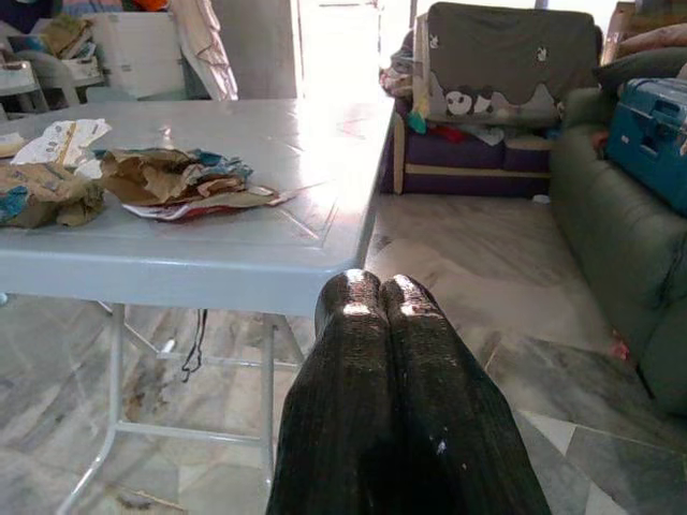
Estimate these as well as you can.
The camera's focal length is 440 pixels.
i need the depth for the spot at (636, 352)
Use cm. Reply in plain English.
The camera sees the spot at (636, 352) at a depth of 111.9 centimeters.

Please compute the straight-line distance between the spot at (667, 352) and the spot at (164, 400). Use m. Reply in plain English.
distance from the spot at (667, 352) to the spot at (164, 400) is roughly 1.204 meters

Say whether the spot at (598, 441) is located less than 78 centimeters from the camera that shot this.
No

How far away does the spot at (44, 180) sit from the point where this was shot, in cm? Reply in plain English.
The estimated depth of the spot at (44, 180) from the camera is 36.5 centimeters.

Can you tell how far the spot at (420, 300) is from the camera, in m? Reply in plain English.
Seen from the camera, the spot at (420, 300) lies at a depth of 0.082 meters.

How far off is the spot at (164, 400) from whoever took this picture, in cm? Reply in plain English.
The spot at (164, 400) lies at roughly 112.2 centimeters from the camera.

